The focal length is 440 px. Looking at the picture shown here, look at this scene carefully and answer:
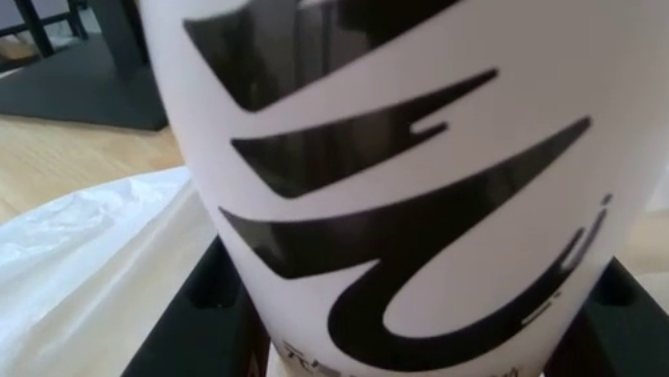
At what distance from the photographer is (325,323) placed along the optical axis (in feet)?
0.219

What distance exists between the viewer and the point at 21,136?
0.366m

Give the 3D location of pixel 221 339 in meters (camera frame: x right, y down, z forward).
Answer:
(-0.019, 0.026, 0.077)

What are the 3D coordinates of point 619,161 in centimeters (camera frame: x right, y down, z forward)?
(3.5, -0.3, 5.2)

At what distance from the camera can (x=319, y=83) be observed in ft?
0.155

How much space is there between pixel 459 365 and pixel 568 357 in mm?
28

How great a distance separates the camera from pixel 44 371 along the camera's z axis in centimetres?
12.5

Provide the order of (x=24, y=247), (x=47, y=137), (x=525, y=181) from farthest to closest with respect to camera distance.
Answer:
(x=47, y=137) → (x=24, y=247) → (x=525, y=181)

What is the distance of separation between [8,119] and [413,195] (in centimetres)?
45.6

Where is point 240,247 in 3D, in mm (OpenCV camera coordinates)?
(-14, 9, 68)

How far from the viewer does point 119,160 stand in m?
0.322

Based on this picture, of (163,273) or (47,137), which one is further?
(47,137)

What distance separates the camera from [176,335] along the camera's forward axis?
78 millimetres

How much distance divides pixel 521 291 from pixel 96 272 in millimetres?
116

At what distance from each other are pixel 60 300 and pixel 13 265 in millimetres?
15

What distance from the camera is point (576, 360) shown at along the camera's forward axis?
7.6 centimetres

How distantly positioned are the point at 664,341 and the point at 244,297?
75 mm

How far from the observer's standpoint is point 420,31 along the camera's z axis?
0.141ft

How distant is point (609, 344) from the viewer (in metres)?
0.069

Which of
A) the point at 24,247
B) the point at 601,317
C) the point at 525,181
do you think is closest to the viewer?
the point at 525,181

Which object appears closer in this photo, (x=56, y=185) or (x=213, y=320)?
(x=213, y=320)

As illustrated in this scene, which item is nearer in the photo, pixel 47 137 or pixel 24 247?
pixel 24 247
